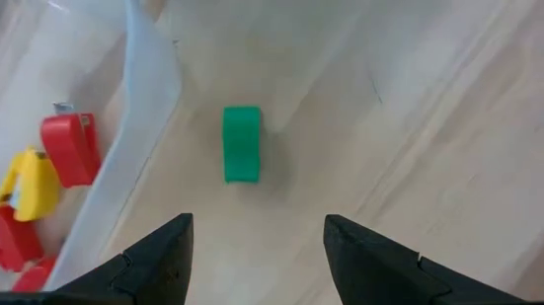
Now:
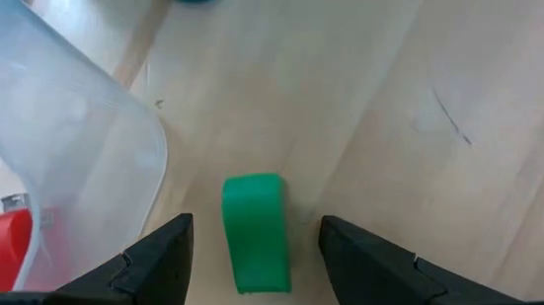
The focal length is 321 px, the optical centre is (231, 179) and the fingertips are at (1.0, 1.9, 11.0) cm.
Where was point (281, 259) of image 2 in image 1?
[256, 162]
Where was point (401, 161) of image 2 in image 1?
[340, 110]
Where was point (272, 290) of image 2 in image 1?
[247, 180]
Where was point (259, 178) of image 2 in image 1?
[248, 109]
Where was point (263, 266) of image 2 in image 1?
[245, 165]
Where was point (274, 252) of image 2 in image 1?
[252, 157]
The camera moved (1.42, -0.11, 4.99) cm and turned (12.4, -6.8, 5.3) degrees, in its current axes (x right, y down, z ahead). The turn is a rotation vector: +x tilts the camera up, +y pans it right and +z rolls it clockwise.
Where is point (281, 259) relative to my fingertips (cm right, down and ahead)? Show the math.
In image 1: (256, 162)
Lens distortion: small
Corrected for the turn = (256, 162) rotated by (-12.4, 6.8, -5.3) degrees = (297, 228)
Shift in y = 228 - 259 = -31 px
Pixels from centre = 228 - 179 = 49 px
Depth = (focal length × move down - pixels from centre × move ahead) / shift = (321 × (-0.11) - 49 × 4.99) / (-31) = (-35.31 - 244.51) / (-31) = -279.82 / (-31) = 9.0 cm
Right of the camera = (x - centre x) × depth / focal length = (281 - 231) × 9.0 / 321 = 1.4 cm
Down from the camera = (y - centre y) × depth / focal length = (259 - 179) × 9.0 / 321 = 2.2 cm
Offset = (right, down, depth) - fingertips = (1.4, 2.2, 9.0) - (1.0, 1.9, 11.0) = (0.4, 0.3, -2.0) cm
Between the fingers? yes
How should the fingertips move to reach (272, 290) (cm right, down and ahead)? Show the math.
In image 1: (247, 180)
Lens distortion: small
Corrected for the turn = (247, 180) rotated by (-12.4, 6.8, -5.3) degrees = (290, 248)
Shift in y = 248 - 290 = -42 px
Pixels from centre = 248 - 179 = 69 px
Depth = (focal length × move down - pixels from centre × move ahead) / shift = (321 × (-0.11) - 69 × 4.99) / (-42) = (-35.31 - 344.31) / (-42) = -379.62 / (-42) = 9.0 cm
Right of the camera = (x - centre x) × depth / focal length = (272 - 231) × 9.0 / 321 = 1.1 cm
Down from the camera = (y - centre y) × depth / focal length = (290 - 179) × 9.0 / 321 = 3.1 cm
Offset = (right, down, depth) - fingertips = (1.1, 3.1, 9.0) - (1.0, 1.9, 11.0) = (0.1, 1.2, -2.0) cm
Between the fingers? yes
